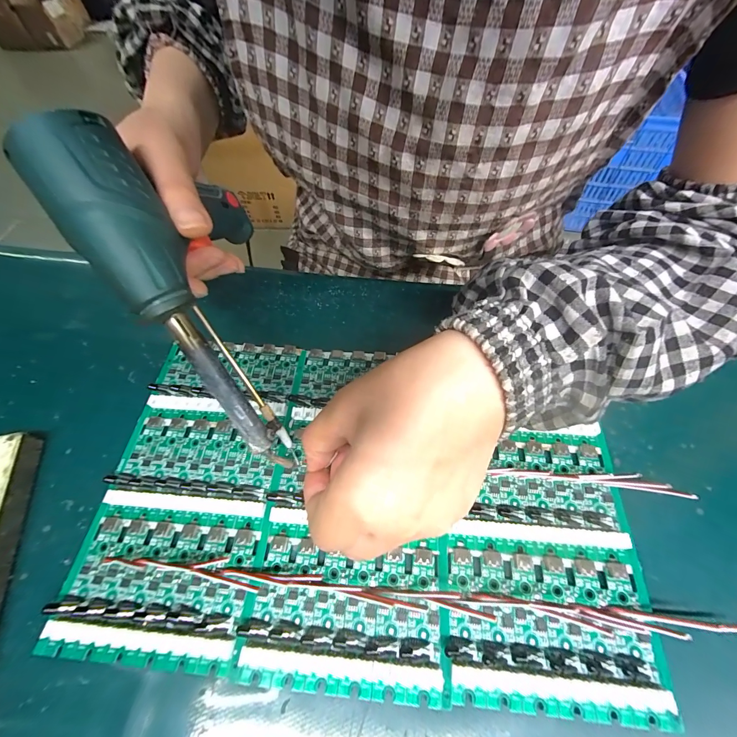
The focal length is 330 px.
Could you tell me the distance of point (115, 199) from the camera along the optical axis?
0.459ft

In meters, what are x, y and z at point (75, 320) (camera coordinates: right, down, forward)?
(-0.245, -0.041, 0.274)

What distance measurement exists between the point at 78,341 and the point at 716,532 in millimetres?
449

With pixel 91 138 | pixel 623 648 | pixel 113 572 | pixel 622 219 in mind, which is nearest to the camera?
pixel 91 138

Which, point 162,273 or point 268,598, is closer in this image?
point 162,273

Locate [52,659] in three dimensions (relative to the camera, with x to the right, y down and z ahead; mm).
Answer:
(-159, 146, 165)

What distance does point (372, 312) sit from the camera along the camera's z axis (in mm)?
269

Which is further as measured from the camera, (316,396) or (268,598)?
(316,396)

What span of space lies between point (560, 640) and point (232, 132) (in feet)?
1.517

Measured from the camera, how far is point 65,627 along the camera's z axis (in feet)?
0.542

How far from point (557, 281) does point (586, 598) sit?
16.1 centimetres

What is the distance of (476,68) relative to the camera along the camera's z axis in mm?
147

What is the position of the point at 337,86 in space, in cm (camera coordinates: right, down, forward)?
(-1.7, -14.9, 17.3)

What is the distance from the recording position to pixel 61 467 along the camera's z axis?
21.5 centimetres

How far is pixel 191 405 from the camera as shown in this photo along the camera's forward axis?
22.8cm

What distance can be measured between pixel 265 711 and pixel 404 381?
0.169 meters

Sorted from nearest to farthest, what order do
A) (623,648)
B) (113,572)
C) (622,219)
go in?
(623,648)
(113,572)
(622,219)

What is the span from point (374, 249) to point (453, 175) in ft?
0.278

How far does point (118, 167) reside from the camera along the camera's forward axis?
142mm

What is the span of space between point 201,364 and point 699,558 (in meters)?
0.284

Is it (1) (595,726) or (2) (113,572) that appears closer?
(1) (595,726)

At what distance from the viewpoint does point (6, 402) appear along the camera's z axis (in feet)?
0.785

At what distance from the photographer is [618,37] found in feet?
0.441
